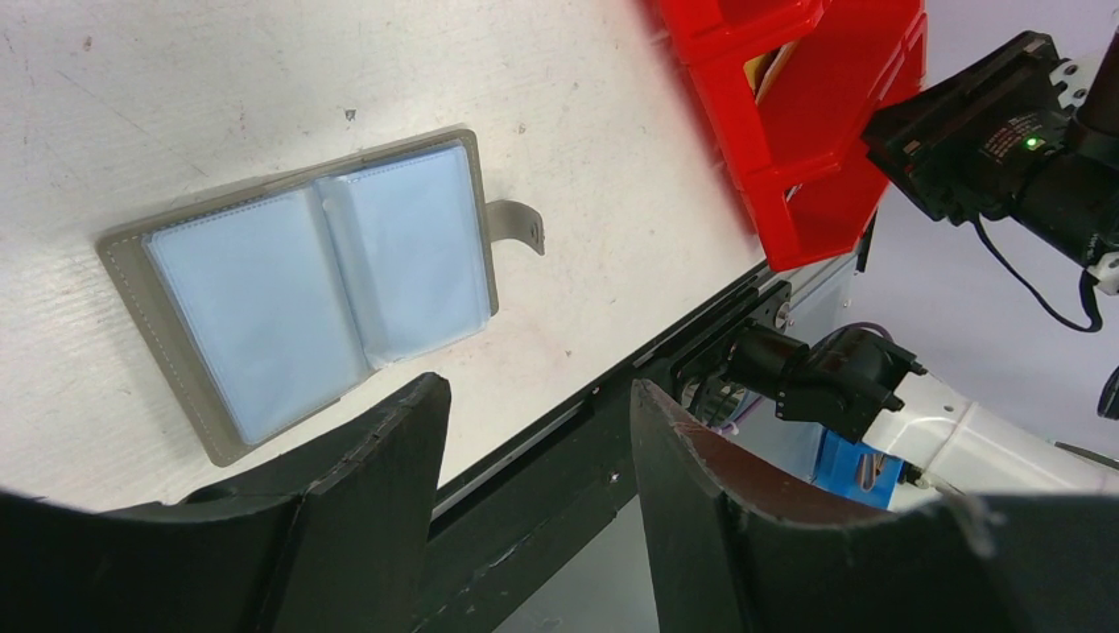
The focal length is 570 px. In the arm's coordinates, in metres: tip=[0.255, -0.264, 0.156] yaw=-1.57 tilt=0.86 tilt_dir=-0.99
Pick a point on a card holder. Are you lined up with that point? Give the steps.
Card holder: at (301, 282)
Spot straight below the gripper: (317, 259)
Offset right in the picture ≈ -0.008 m
Offset up in the picture ≈ -0.008 m
Picture right, in the arm's axes = (cos(yaw), sin(yaw)) = (cos(-1.57), sin(-1.57)) = (0.001, -1.000)
Picture up, in the arm's axes = (-sin(yaw), cos(yaw)) = (1.000, 0.001)
Move = offset right × picture right + offset up × picture up = -0.008 × (0.001, -1.000) + (-0.008) × (1.000, 0.001) = (-0.008, 0.008) m
Goal = tip + move = (0.255, -0.264) + (-0.008, 0.008) = (0.247, -0.256) m
Length of the move = √((-0.008)² + 0.008²) = 0.011 m
Lined up (within 0.02 m)? 0.011 < 0.02, so yes
